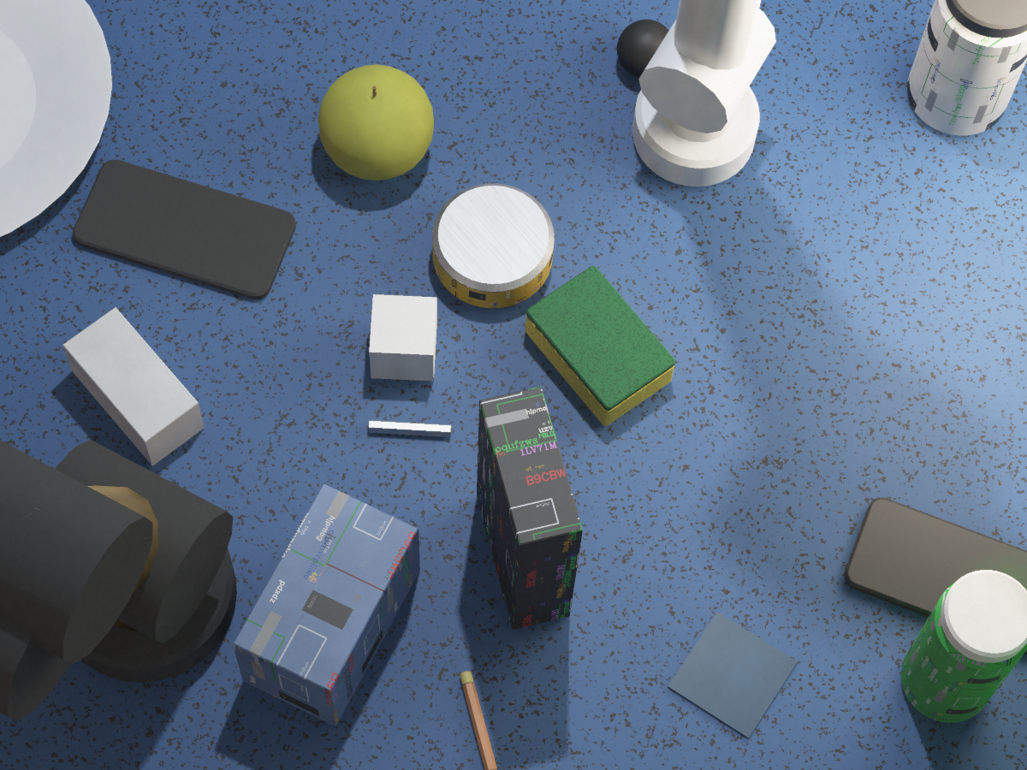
Prompt: depth of the box at pixel (527, 507)
Response: Roughly 141 cm.

Prompt: distance from camera to the cube at pixel (403, 337)?
Response: I'd estimate 159 cm.

Prompt: If you measured from the camera, would the jar at pixel (966, 646) or the ball at pixel (639, 44) be closer?
Response: Should be the jar.

